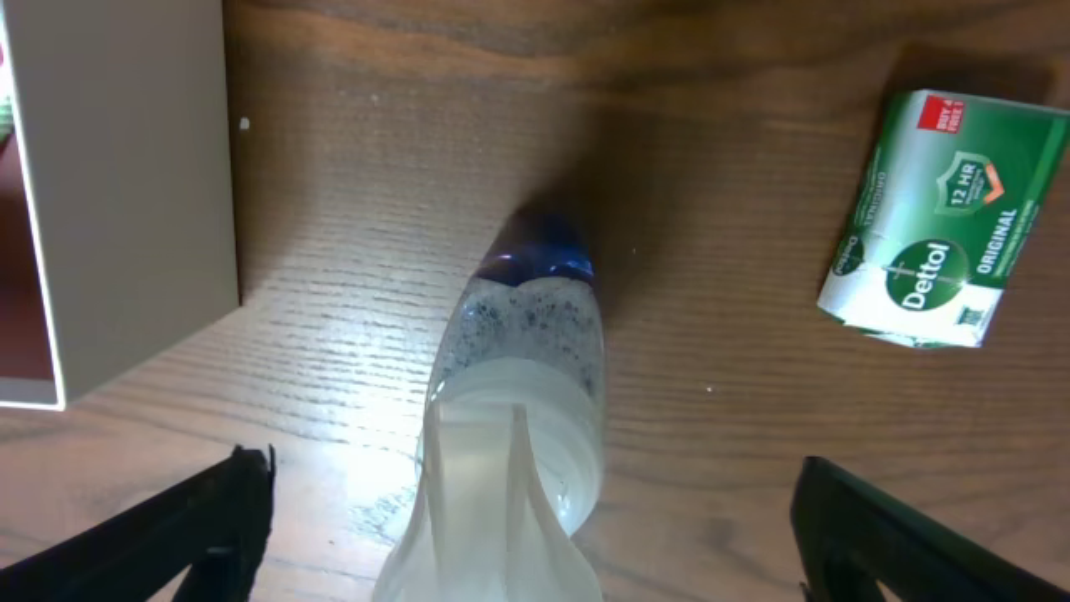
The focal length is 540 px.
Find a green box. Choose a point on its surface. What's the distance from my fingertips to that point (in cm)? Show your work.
Where the fingertips would meet: at (528, 497), depth: about 9.5 cm
Green box: at (967, 153), depth: about 18.3 cm
Forward = object depth - fingertip depth = 18.3 - 9.5 = 8.8 cm
Right of the fingertips: about 14.9 cm
Down from the fingertips: about -8.4 cm
Total distance = sqrt(forward^2 + right^2 + down^2) = sqrt(8.8^2 + 14.9^2 + (-8.4)^2) = 19.2 cm
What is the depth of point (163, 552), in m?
0.069
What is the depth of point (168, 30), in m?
0.174
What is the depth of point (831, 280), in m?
0.214
